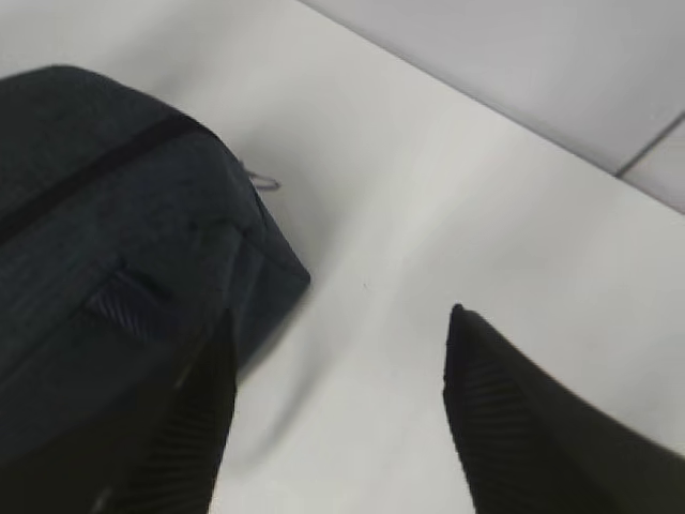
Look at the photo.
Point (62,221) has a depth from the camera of 0.198 meters.
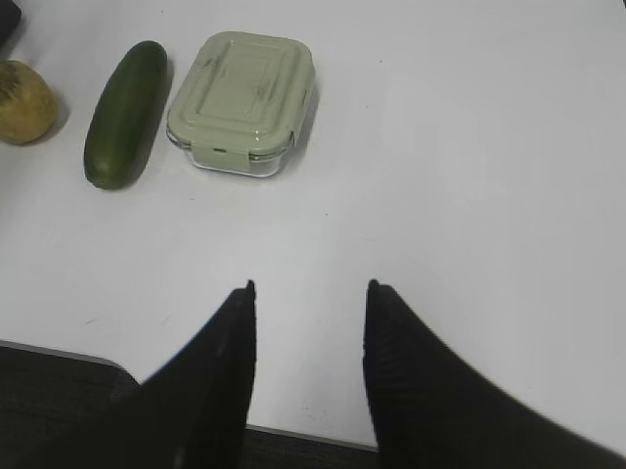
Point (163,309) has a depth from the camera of 0.355 meters.
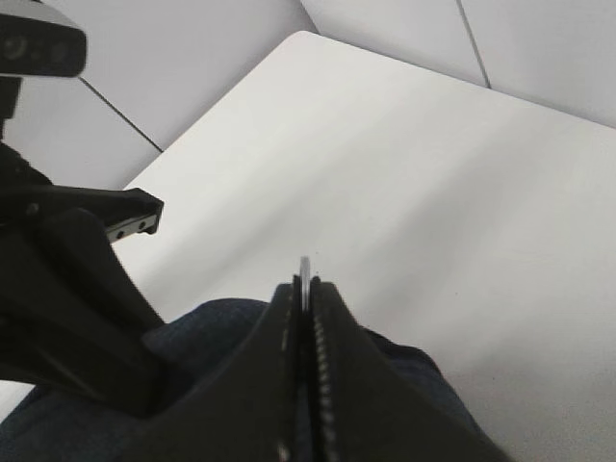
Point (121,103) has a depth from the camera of 0.691 meters.
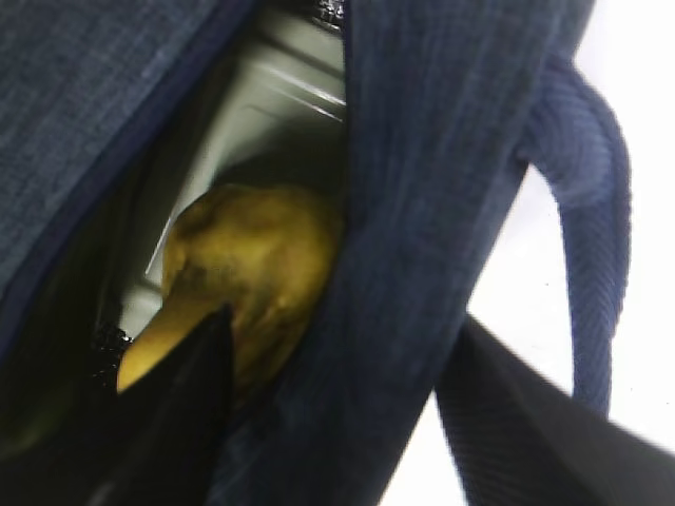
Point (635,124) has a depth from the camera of 0.259 meters.
